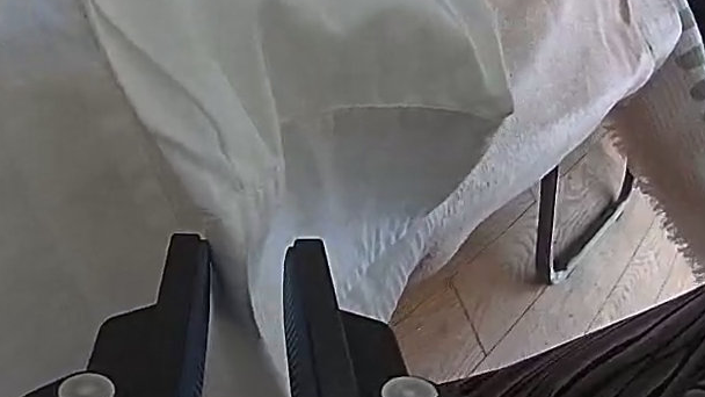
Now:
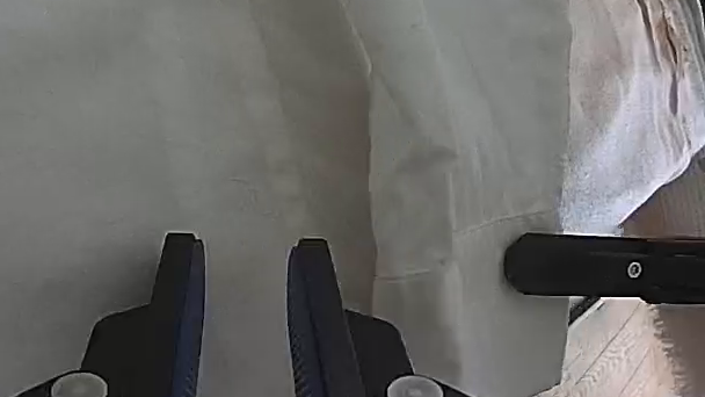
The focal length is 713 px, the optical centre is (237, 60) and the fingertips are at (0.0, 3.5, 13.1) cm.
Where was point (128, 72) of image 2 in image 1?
out of view
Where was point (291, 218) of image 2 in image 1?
[154, 218]
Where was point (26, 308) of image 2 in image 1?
out of view
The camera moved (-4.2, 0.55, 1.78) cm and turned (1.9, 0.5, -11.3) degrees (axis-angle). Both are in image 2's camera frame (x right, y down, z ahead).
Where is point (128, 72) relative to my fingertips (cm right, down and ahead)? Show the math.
Same point in image 1: out of view, so can't triangulate
Estimated depth ≈ 14.3 cm
Right of the camera = (x - centre x) * depth / focal length = (128 - 237) * 14.3 / 713 = -2.2 cm
Down from the camera = (y - centre y) * depth / focal length = (72 - 60) * 14.3 / 713 = 0.2 cm
From the fingertips = (right, down, depth) - fingertips = (-2.2, 0.2, 14.3) - (0.0, 3.5, 13.1) = (-2.2, -3.3, 1.2) cm
Between the fingers? no
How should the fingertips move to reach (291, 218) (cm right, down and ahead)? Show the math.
Same point in image 1: (154, 218)
Lens distortion: small
With the camera's turn undone = (154, 218) rotated by (-1.9, -0.5, 11.3) degrees = (115, 223)
Shift in x = 115 - 291 = -176 px
Pixels from centre = 115 - 237 = -122 px
Depth = (focal length * move right - pixels from centre * move ahead) / shift = (713 * (-4.2) - (-122) * 1.78) / (-176) = (-2994.6 - (-217.16)) / (-176) = -2777.44 / (-176) = 15.8 cm
Right of the camera = (x - centre x) * depth / focal length = (291 - 237) * 15.8 / 713 = 1.2 cm
Down from the camera = (y - centre y) * depth / focal length = (218 - 60) * 15.8 / 713 = 3.5 cm
From the fingertips = (right, down, depth) - fingertips = (1.2, 3.5, 15.8) - (0.0, 3.5, 13.1) = (1.2, 0.0, 2.7) cm
Between the fingers? no
